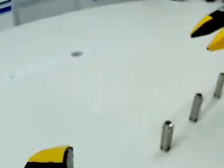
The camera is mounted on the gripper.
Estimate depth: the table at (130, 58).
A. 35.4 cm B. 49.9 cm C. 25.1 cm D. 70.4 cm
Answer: B. 49.9 cm
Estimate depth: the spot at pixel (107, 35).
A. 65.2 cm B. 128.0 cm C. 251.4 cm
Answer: A. 65.2 cm
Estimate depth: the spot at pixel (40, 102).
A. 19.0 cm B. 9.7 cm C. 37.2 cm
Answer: C. 37.2 cm
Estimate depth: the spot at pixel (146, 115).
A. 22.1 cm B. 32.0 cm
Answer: B. 32.0 cm
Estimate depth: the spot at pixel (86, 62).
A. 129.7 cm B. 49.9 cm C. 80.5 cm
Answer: B. 49.9 cm
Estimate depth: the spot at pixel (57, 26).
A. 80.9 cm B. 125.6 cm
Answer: A. 80.9 cm
